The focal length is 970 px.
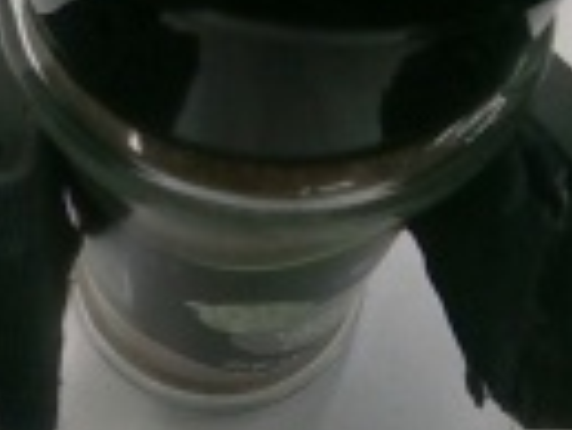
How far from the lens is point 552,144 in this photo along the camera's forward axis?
0.068 m

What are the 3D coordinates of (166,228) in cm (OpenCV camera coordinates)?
(-0.8, 0.1, 6.7)

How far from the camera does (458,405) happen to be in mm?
142

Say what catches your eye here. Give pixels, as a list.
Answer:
- small glass jar (241, 206)

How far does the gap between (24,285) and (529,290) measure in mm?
33

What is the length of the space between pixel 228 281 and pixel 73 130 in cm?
2.0

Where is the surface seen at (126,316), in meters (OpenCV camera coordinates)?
(-0.017, 0.011, 0.099)

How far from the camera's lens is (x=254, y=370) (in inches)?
4.23

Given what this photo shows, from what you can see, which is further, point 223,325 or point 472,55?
point 223,325

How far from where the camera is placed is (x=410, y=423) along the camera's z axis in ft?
0.460

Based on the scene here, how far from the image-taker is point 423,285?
148mm

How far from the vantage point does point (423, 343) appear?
5.71 inches

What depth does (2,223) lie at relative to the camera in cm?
6.0

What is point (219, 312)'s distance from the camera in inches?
3.34

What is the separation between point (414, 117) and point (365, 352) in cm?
9.1
